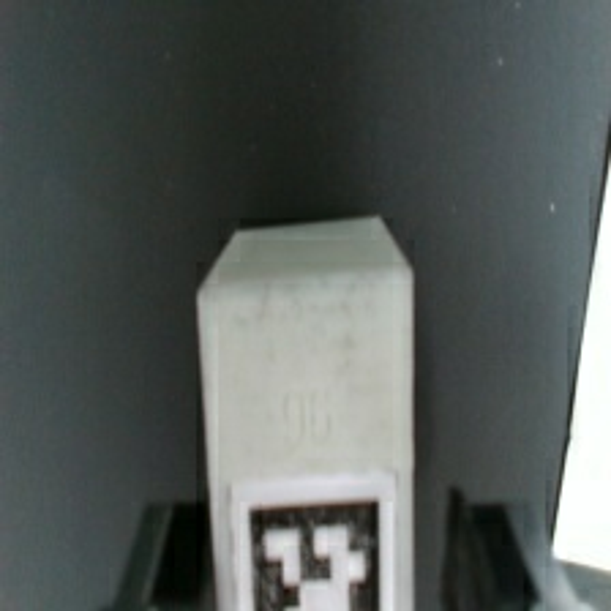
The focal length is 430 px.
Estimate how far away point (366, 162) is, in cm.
9.0
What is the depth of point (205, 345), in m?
0.062
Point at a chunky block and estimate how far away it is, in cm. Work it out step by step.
Position in the image: (306, 334)
Endpoints: (204, 417), (409, 414)
Span in pixels = sqrt((409 - 204)^2 + (417 - 414)^2) = 205 px
Physical span ≈ 3.0 cm
Depth = focal length * physical span / span in pixels = 430 * 3.0 / 205 = 6.3 cm
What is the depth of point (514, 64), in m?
0.088
